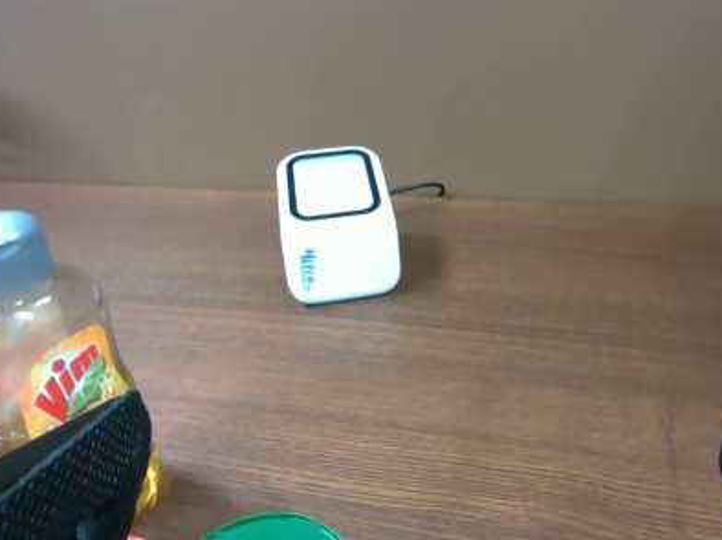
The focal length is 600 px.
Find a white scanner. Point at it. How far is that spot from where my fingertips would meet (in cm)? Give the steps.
Where the fingertips would meet: at (434, 427), depth ≈ 9.5 cm
White scanner: at (338, 222), depth ≈ 46.8 cm
Ahead = object depth − fingertip depth = 46.8 − 9.5 = 37.3 cm
Right of the fingertips ≈ -7.6 cm
Down from the fingertips ≈ -2.4 cm
Distance = √(ahead² + right² + down²) = √(37.3² + (-7.6)² + (-2.4)²) = 38.1 cm
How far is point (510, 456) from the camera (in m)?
0.333
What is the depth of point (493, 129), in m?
0.617
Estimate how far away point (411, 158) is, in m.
0.648
